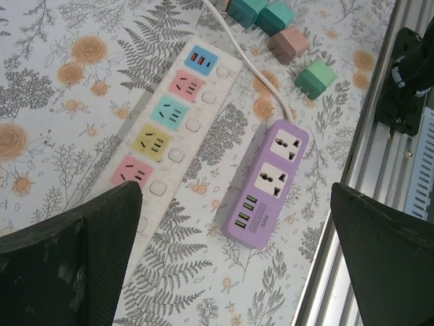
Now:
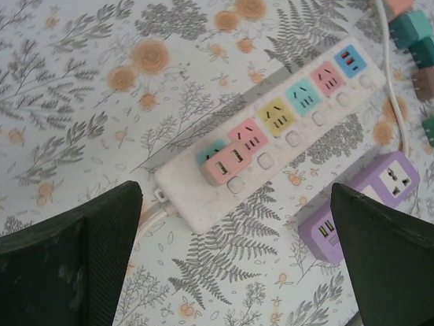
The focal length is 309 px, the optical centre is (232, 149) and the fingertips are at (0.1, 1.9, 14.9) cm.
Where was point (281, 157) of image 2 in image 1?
[171, 177]
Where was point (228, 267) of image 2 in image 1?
[171, 300]
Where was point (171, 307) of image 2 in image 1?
out of view
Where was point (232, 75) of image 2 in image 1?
[98, 122]
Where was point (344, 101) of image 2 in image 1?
[210, 99]
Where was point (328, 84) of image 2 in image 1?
[189, 90]
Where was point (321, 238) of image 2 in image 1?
[240, 231]
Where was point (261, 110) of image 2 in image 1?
[134, 143]
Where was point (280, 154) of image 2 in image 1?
[169, 175]
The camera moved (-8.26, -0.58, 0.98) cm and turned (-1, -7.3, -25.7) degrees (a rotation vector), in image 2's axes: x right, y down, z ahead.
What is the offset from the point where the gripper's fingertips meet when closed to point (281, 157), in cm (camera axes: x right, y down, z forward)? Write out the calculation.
Match in image 1: (171, 177)
Lens distortion: small
Without the rotation = (171, 177) rotated by (1, 7.3, 25.7) degrees = (205, 151)
Shift in x = 205 - 281 = -76 px
Pixels from centre = 205 - 232 = -27 px
Depth = (focal length * move right - pixels from centre * move ahead) / shift = (309 * (-8.26) - (-27) * 0.98) / (-76) = (-2552.34 - (-26.46)) / (-76) = -2525.88 / (-76) = 33.2 cm
Right of the camera = (x - centre x) * depth / focal length = (281 - 232) * 33.2 / 309 = 5.3 cm
Down from the camera = (y - centre y) * depth / focal length = (157 - 149) * 33.2 / 309 = 0.9 cm
Offset = (right, down, depth) - fingertips = (5.3, 0.9, 33.2) - (0.1, 1.9, 14.9) = (5.2, -1.0, 18.3) cm
Between the fingers? no
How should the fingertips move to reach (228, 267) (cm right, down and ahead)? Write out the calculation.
Match in image 1: (171, 300)
Lens distortion: small
Without the rotation = (171, 300) rotated by (1, 7.3, 25.7) degrees = (154, 258)
Shift in x = 154 - 228 = -74 px
Pixels from centre = 154 - 232 = -78 px
Depth = (focal length * move right - pixels from centre * move ahead) / shift = (309 * (-8.26) - (-78) * 0.98) / (-74) = (-2552.34 - (-76.44)) / (-74) = -2475.9 / (-74) = 33.5 cm
Right of the camera = (x - centre x) * depth / focal length = (228 - 232) * 33.5 / 309 = -0.4 cm
Down from the camera = (y - centre y) * depth / focal length = (267 - 149) * 33.5 / 309 = 12.8 cm
Offset = (right, down, depth) - fingertips = (-0.4, 12.8, 33.5) - (0.1, 1.9, 14.9) = (-0.5, 10.9, 18.6) cm
Between the fingers? no
